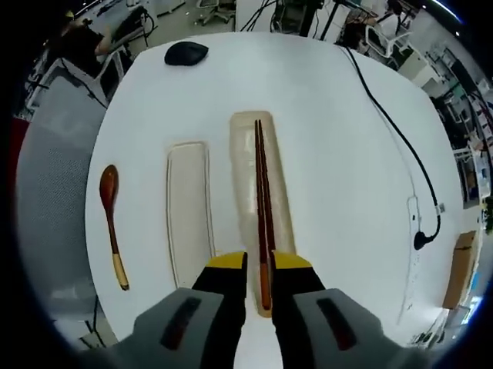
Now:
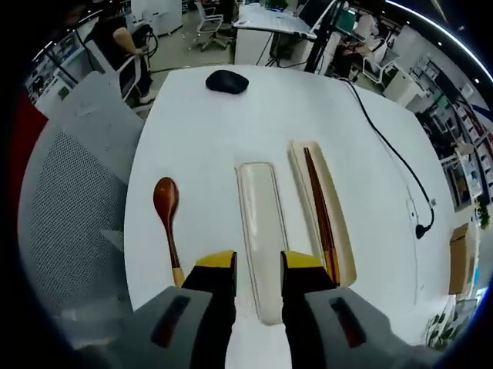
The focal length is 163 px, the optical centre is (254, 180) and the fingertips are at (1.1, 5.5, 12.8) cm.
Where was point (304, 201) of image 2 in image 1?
[240, 186]
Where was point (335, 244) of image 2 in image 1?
[277, 245]
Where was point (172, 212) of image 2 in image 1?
[112, 199]
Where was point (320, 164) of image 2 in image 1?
[270, 141]
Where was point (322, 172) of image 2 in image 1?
[272, 152]
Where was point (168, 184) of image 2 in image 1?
[111, 172]
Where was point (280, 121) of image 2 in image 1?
[234, 89]
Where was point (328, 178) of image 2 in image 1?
[278, 161]
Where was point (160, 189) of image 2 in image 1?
[104, 177]
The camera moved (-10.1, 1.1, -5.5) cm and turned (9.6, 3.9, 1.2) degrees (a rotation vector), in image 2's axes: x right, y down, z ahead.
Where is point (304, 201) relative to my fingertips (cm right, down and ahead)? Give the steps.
Same point in image 1: (240, 186)
Lens distortion: small
With the camera's turn undone = (240, 186) rotated by (-9.6, -3.9, -1.2) degrees = (229, 214)
Parallax in x = 229 - 304 = -75 px
Pixels from centre = 229 - 254 = -25 px
Depth = (focal length × move right - pixels from centre × move ahead) / parallax = (163 × (-10.1) - (-25) × (-5.5)) / (-75) = (-1646.3 - 137.5) / (-75) = -1783.8 / (-75) = 23.8 cm
Right of the camera ≈ 7.7 cm
Down from the camera ≈ 3.3 cm
Offset = (right, down, depth) - fingertips = (7.7, 3.3, 23.8) - (1.1, 5.5, 12.8) = (6.6, -2.2, 11.0) cm
Would the fingertips close on that exact spot? no
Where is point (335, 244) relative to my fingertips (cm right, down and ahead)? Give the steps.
Same point in image 1: (277, 245)
Lens distortion: too large to triangulate
Depth by eye ≈ 20.0 cm
Right of the camera ≈ 11.7 cm
Down from the camera ≈ 9.3 cm
Offset = (right, down, depth) - fingertips = (11.7, 9.3, 20.0) - (1.1, 5.5, 12.8) = (10.6, 3.8, 7.2) cm
Would the fingertips close on that exact spot? no
